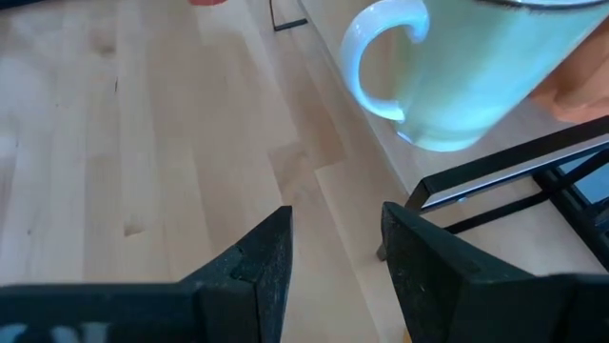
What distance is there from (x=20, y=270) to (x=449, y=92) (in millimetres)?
457

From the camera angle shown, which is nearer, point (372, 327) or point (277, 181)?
point (372, 327)

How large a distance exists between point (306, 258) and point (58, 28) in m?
0.607

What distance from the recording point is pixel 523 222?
336mm

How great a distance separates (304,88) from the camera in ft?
1.468

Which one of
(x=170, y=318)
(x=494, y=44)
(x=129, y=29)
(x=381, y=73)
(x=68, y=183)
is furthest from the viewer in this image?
(x=129, y=29)

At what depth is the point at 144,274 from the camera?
1.085 feet

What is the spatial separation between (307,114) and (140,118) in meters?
0.238

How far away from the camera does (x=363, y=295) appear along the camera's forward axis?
30.9cm

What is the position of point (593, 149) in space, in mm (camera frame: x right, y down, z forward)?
(187, -14, 198)

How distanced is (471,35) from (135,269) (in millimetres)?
365

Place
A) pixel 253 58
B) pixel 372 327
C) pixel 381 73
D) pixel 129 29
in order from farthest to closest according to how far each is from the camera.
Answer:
pixel 129 29, pixel 253 58, pixel 372 327, pixel 381 73

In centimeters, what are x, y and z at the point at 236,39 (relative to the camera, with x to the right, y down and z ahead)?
(-11.2, -21.6, 50.7)

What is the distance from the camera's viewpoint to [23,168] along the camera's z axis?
0.407m

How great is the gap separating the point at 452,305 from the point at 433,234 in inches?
0.77

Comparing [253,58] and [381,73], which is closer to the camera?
[381,73]

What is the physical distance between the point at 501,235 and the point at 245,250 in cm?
34.7

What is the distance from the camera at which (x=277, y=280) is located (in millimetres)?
80

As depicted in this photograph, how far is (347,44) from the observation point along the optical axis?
14.7cm

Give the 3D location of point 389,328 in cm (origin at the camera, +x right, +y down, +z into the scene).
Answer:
(8.2, 15.0, 29.4)

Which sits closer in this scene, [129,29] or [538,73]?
[538,73]

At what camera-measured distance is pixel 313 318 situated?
30.1 centimetres

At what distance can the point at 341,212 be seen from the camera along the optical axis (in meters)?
0.353
